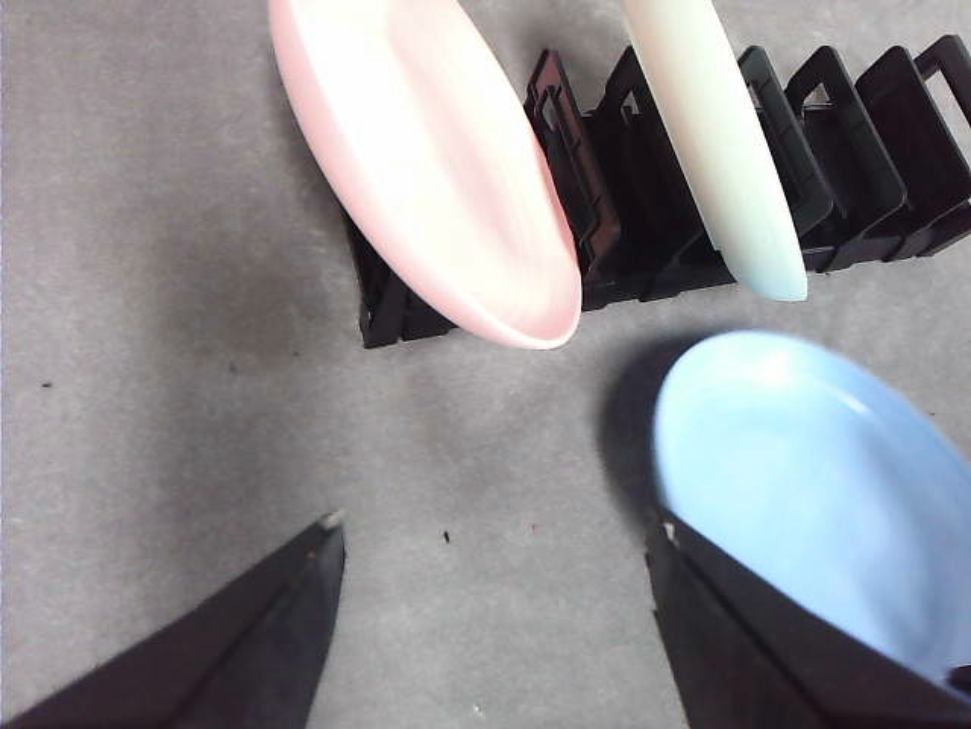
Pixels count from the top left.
shift to point the jaws at the pink plate at (413, 120) ... left by 3.4 cm and up by 6.6 cm
Wrist image vertical direction from the tool axis for the rack at (871, 166) ... up
the rack at (871, 166) axial distance ahead of gripper ... 29.9 cm
fingertip-to-blue plate at (794, 459) lateral offset ... right by 16.5 cm
